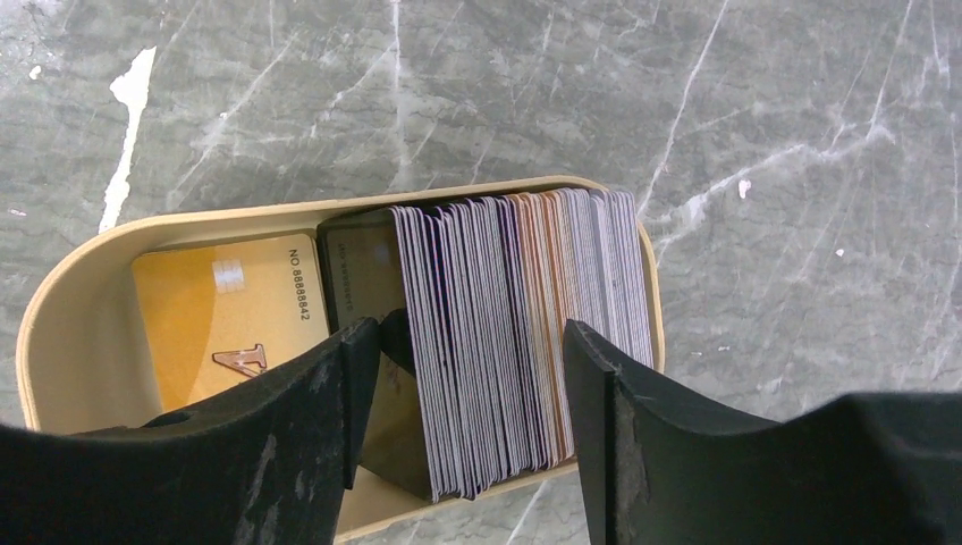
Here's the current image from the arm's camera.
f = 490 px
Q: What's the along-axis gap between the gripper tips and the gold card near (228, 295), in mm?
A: approx. 22 mm
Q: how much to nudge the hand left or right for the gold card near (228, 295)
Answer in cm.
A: 8.6 cm to the left
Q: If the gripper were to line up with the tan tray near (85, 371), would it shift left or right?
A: left
